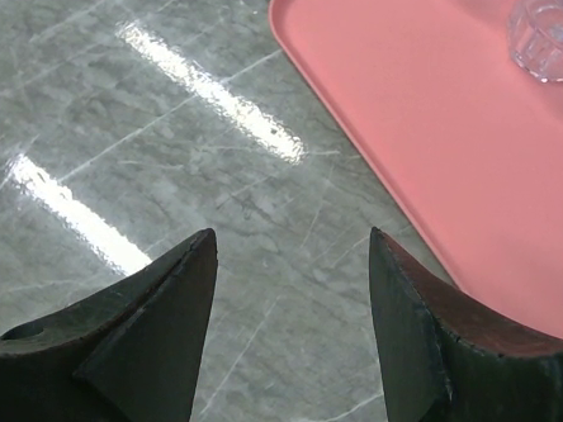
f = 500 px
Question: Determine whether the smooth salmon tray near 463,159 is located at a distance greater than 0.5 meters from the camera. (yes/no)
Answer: no

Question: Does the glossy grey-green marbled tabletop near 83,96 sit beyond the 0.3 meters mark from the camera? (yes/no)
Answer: yes

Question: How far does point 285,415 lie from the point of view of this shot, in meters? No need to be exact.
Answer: around 0.32 meters

